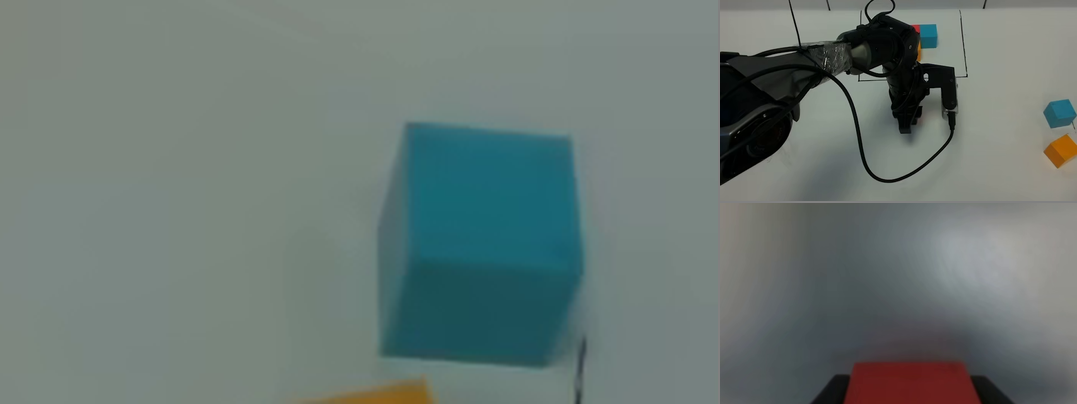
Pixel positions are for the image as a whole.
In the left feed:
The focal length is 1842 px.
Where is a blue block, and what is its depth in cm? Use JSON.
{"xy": [483, 233], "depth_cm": 41.6}
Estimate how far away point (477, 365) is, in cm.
44.3
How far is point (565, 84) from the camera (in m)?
0.509
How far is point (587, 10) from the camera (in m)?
0.529
